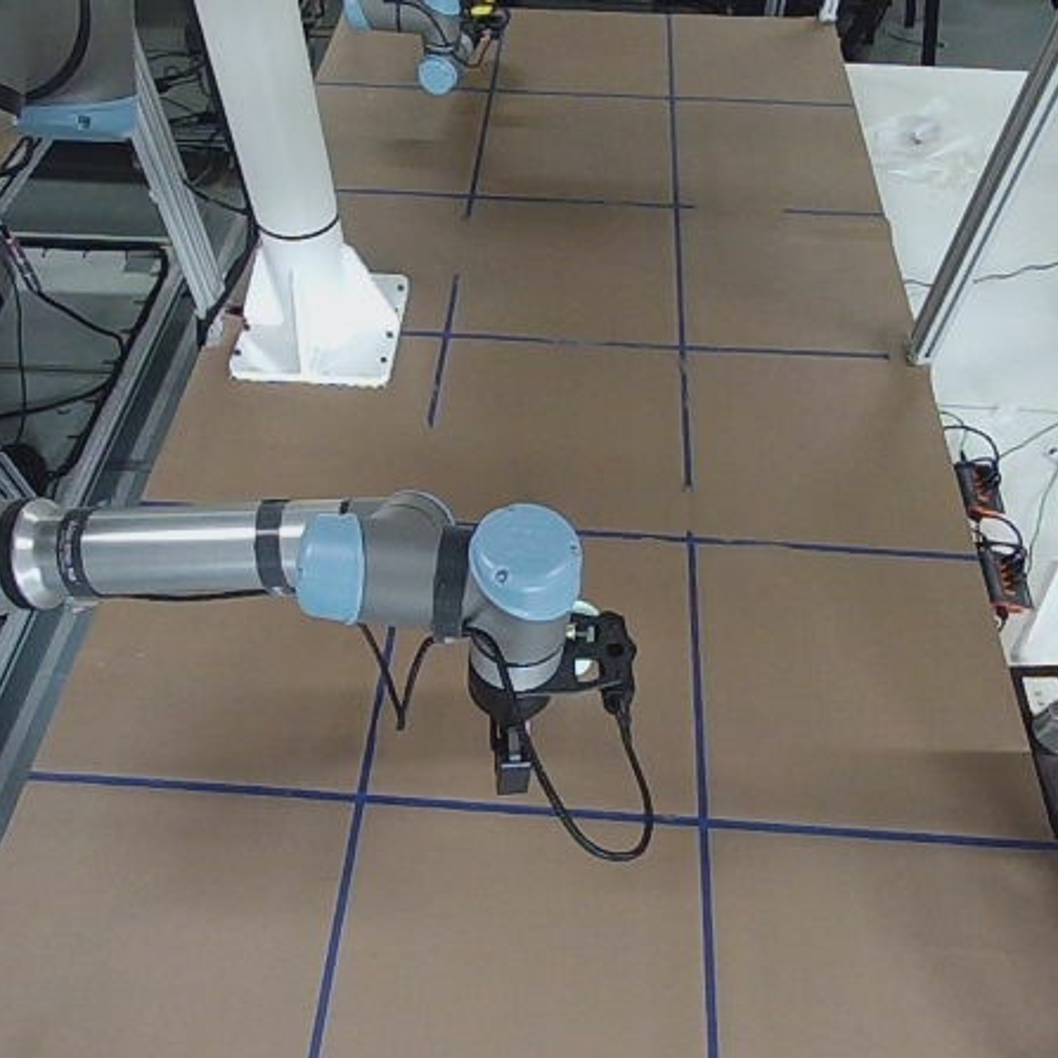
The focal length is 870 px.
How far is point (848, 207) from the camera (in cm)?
170.0
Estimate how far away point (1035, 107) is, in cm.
107.9
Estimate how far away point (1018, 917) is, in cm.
95.1
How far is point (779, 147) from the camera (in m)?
1.832
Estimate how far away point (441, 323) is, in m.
1.505
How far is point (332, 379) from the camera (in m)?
1.411
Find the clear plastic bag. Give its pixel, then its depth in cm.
(926, 147), 195.2 cm
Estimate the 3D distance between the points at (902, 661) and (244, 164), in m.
1.099
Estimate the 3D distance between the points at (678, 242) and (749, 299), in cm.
19.1
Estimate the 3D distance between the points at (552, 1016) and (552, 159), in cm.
157.3
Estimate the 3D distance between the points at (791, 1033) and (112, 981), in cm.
70.3
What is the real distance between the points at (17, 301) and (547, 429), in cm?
209.1
